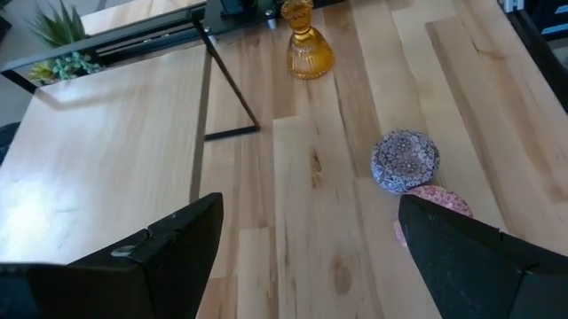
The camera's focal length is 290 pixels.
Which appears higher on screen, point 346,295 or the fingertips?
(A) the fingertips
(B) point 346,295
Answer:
(A) the fingertips
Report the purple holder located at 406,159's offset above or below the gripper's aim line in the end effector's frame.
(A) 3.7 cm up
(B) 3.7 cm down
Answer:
(B) 3.7 cm down
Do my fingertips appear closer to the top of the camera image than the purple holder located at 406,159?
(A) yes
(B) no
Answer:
(B) no
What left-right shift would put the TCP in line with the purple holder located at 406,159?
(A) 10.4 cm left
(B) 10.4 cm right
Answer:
(B) 10.4 cm right
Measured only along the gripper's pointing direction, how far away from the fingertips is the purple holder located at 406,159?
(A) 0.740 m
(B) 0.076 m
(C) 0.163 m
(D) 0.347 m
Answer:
(C) 0.163 m
